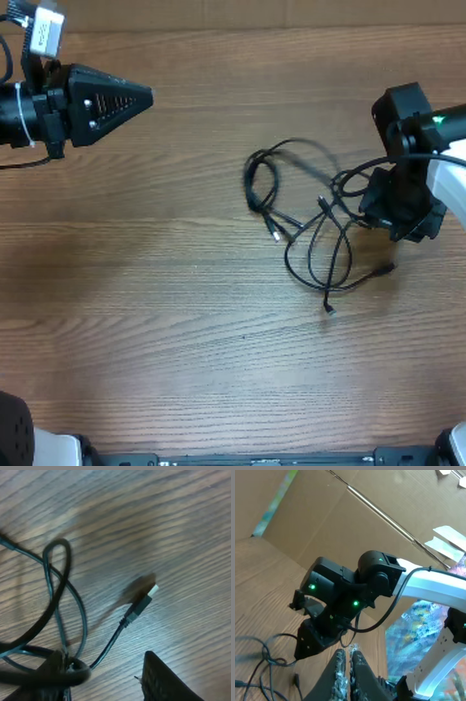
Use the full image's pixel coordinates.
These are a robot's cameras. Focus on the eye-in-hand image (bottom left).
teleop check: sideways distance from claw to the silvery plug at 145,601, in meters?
right: 0.033

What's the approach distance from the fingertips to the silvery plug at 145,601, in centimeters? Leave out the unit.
10.2

